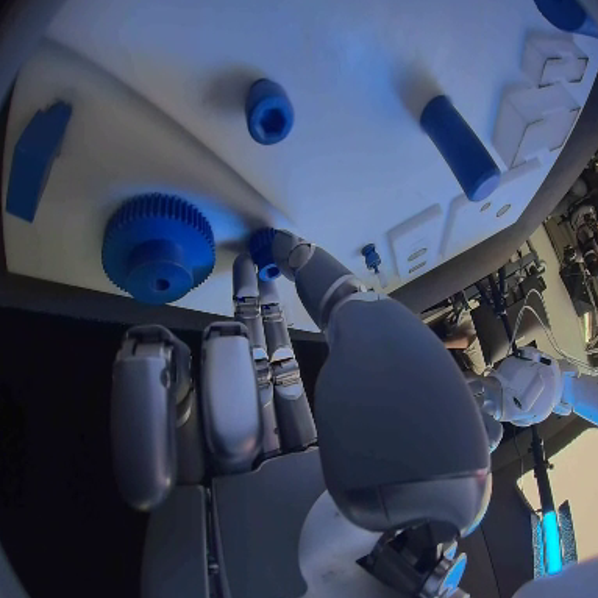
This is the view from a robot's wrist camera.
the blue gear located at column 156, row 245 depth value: 3 inches
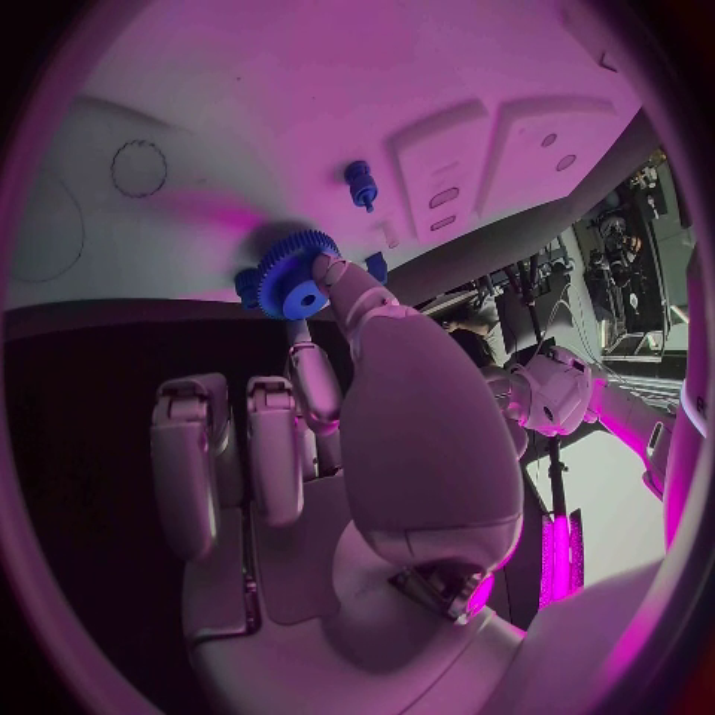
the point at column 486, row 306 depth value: 54 inches
